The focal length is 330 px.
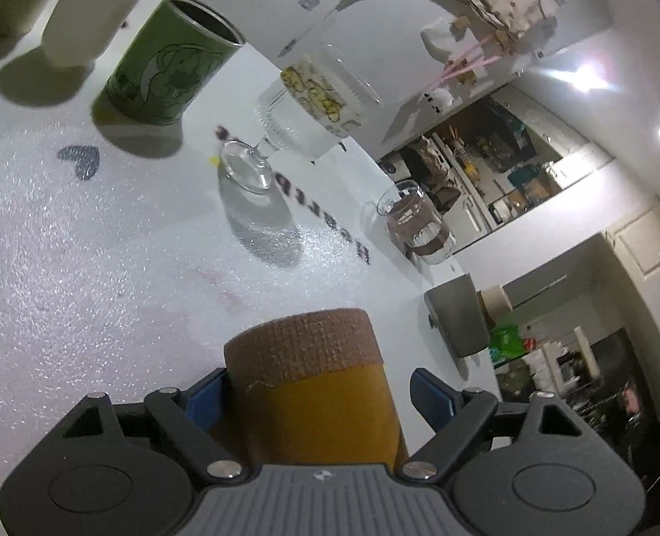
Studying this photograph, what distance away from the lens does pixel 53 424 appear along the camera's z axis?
7.6cm

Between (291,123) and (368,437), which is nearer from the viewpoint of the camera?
(368,437)

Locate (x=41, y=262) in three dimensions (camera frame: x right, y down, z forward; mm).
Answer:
(-122, -6, 100)

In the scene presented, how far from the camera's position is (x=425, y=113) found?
1118 millimetres

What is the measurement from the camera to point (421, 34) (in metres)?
0.90

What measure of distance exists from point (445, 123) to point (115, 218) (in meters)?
3.50

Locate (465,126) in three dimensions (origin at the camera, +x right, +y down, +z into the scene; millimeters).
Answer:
(1427, -1523, 3068)

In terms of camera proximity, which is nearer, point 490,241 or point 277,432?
point 277,432

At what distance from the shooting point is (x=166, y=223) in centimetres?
17.0

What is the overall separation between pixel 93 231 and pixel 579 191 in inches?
90.03

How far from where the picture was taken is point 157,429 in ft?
0.24

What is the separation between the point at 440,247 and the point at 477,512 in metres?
0.48

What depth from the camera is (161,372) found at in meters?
0.13

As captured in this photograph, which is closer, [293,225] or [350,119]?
[350,119]

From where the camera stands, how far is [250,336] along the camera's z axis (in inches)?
4.49

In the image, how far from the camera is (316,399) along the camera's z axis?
102 mm

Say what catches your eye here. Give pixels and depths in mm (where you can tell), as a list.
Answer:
- clear glass [416, 222]
- stemmed glass [296, 115]
- green printed cup [168, 62]: 161 mm

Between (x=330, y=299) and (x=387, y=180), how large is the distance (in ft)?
1.47
